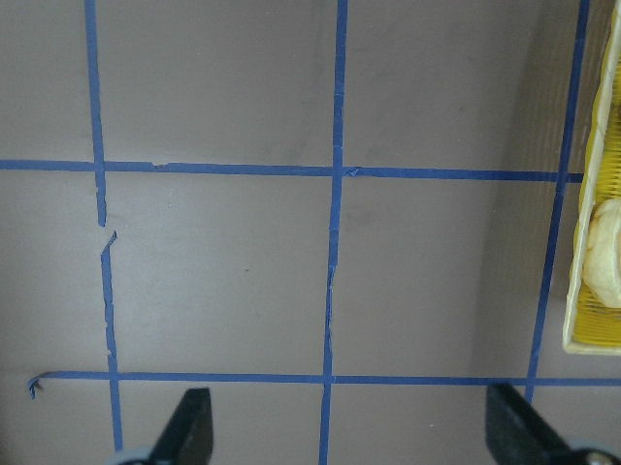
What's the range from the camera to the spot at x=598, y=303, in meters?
0.480 m.
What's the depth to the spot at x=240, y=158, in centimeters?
46.1 cm.
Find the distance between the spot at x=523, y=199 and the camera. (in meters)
0.475 m.
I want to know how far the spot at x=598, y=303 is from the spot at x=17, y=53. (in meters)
0.644 m.
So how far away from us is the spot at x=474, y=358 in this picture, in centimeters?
51.3 cm.
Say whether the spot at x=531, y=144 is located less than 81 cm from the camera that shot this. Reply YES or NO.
YES.
